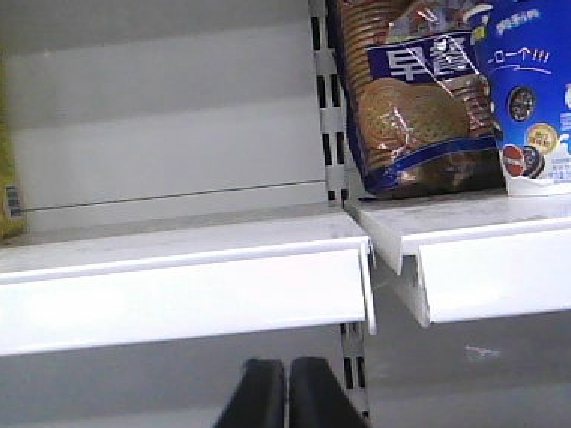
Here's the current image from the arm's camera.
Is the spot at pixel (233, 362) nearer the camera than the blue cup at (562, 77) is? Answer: No
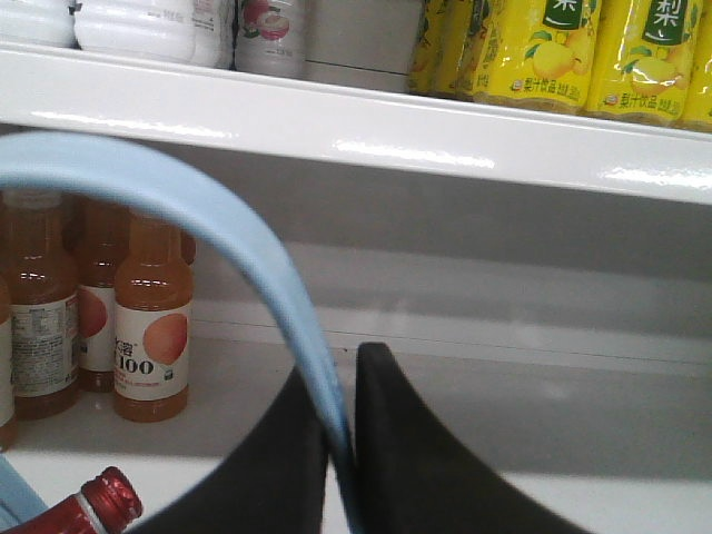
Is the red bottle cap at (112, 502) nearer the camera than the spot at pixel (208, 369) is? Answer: Yes
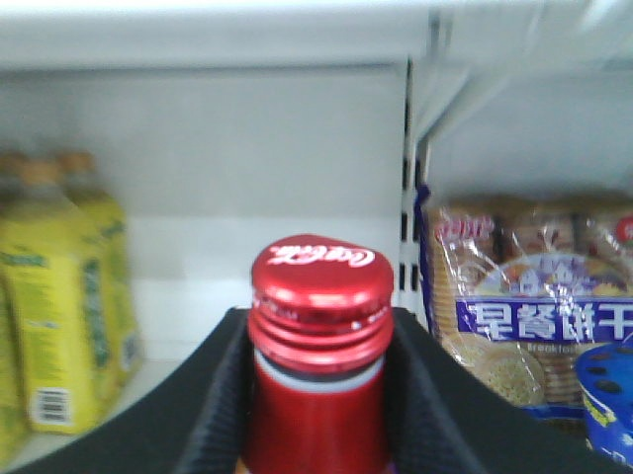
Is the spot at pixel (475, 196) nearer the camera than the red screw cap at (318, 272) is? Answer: No
